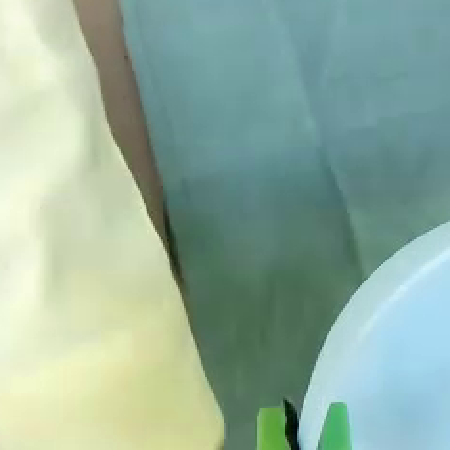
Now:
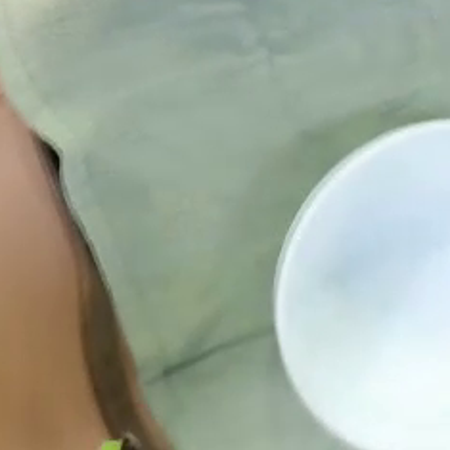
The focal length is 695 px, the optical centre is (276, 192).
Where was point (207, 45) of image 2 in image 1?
[221, 33]
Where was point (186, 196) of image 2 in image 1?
[202, 121]
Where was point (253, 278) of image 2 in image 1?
[241, 177]
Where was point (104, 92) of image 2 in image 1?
[158, 56]
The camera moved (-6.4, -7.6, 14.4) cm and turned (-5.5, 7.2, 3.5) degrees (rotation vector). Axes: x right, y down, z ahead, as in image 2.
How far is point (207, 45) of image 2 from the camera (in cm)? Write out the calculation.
In image 1: (221, 33)
Lens distortion: small
Without the rotation = (221, 33) rotated by (5.5, -7.2, -3.5) degrees = (117, -36)
Parallax in x = 117 − 207 = -90 px
Pixels from centre = 117 − 276 = -159 px
Depth = (focal length × move right − pixels from centre × move ahead) ÷ parallax = (695 × (-6.4) − (-159) × 14.4) ÷ (-90) = (-4448 − (-2289.6)) ÷ (-90) = -2158.4 ÷ (-90) = 24.0 cm
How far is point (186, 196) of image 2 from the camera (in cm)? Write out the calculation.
In image 1: (202, 121)
Lens distortion: small
Without the rotation = (202, 121) rotated by (5.5, -7.2, -3.5) degrees = (104, 58)
Parallax in y = 58 − 196 = -138 px
Pixels from centre = 58 − 192 = -134 px
Depth = (focal length × move down − pixels from centre × move ahead) ÷ parallax = (695 × (-7.6) − (-134) × 14.4) ÷ (-138) = (-5282 − (-1929.6)) ÷ (-138) = -3352.4 ÷ (-138) = 24.3 cm
